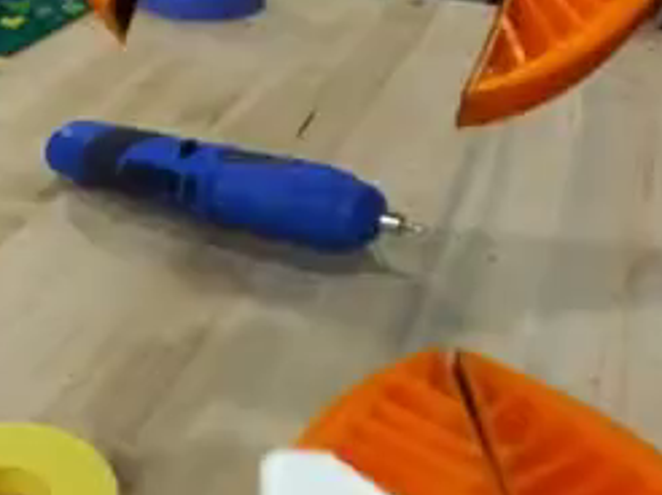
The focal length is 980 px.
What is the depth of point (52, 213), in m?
0.579
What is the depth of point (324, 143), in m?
0.668
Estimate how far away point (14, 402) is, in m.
0.439
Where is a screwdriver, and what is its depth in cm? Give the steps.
Location: (216, 186)
Edges: (44, 149), (405, 225)
Size in pixels = sqrt((405 - 44)**2 + (225 - 149)**2) = 369 px
True size ~ 21.9 cm
Distance from the camera = focal length * true size / size in pixels = 980 * 21.9 / 369 = 58.2 cm
